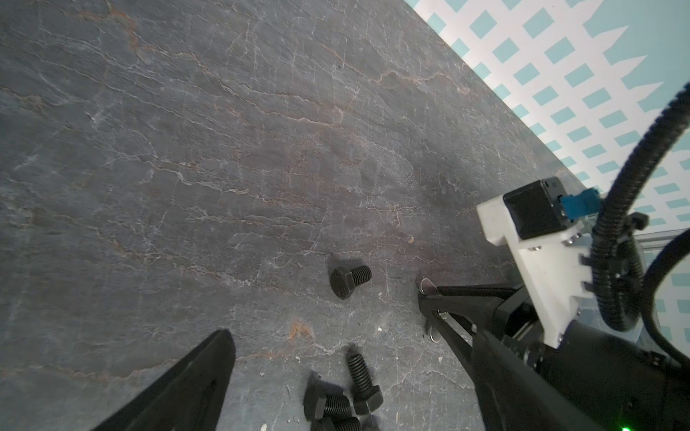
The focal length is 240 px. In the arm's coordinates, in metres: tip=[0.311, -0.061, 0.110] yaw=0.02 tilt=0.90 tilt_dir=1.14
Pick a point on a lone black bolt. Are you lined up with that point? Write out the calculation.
Lone black bolt: at (349, 281)
Spot straight below the gripper: (281, 321)
Gap right in the image ≈ 0.046 m
Gap up in the image ≈ 0.027 m
Image right, in the arm's axes = (cos(yaw), sin(yaw)) = (cos(0.02), sin(0.02)) = (1.000, 0.020)
Image up, in the arm's axes = (-sin(yaw), cos(yaw)) = (-0.020, 1.000)
Move = gap right * image right + gap up * image up = 0.046 * (1.000, 0.020) + 0.027 * (-0.020, 1.000) = (0.045, 0.028) m
New position = tip + move = (0.311, -0.061) + (0.045, 0.028) = (0.356, -0.033) m
Distance to move = sqrt(0.045^2 + 0.028^2) = 0.053 m
Lined up (within 0.02 m)? 0.053 >= 0.02, so no
